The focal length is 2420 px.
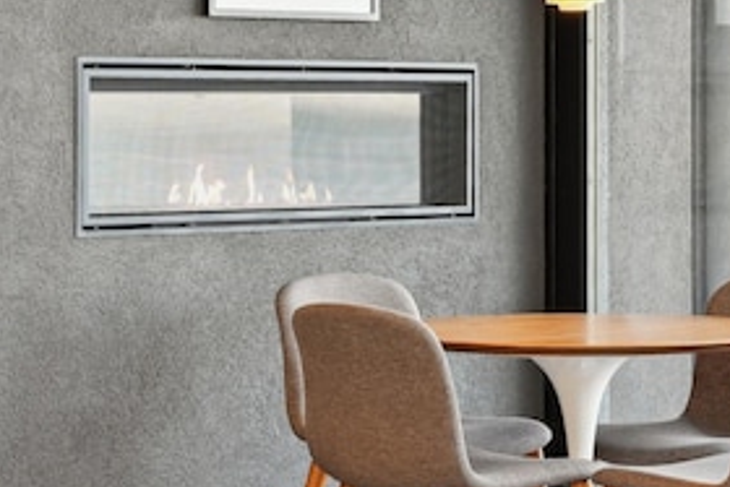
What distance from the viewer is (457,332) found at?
5.22 m

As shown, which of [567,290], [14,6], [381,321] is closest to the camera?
[381,321]

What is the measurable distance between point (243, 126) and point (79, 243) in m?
0.59

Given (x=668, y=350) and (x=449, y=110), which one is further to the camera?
(x=449, y=110)

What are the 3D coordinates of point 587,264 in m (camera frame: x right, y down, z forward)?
(0.61, 0.06, 6.62)

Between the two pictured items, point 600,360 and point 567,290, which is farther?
point 567,290

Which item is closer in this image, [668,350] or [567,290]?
[668,350]

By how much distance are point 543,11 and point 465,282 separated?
0.79 meters

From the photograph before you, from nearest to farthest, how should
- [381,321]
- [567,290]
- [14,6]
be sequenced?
[381,321] → [14,6] → [567,290]

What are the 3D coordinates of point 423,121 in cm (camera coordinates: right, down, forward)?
(16, -33, 648)

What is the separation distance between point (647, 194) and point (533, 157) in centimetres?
36

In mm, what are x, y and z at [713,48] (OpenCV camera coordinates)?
(915, -514, 6321)

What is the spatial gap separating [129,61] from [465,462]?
62.4 inches

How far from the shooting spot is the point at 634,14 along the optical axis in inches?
256

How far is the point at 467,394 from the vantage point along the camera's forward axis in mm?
6576

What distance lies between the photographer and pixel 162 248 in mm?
5931

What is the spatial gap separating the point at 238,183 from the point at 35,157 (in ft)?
2.06

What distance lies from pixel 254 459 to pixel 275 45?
1.05m

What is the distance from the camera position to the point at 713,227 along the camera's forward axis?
6.37 metres

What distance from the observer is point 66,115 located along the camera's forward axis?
5719 mm

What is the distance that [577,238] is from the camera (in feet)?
21.8

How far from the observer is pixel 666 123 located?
21.2 feet

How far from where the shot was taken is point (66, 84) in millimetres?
5712
